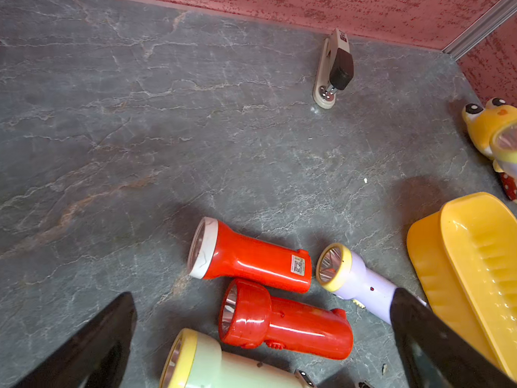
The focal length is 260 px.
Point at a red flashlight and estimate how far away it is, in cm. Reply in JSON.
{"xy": [259, 318], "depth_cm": 20.6}
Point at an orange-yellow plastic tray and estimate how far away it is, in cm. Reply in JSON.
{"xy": [490, 288], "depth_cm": 36.7}
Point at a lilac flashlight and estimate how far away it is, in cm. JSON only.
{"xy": [346, 277], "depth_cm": 24.8}
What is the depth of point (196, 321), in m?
0.225
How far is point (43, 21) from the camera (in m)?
0.292
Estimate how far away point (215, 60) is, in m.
0.362
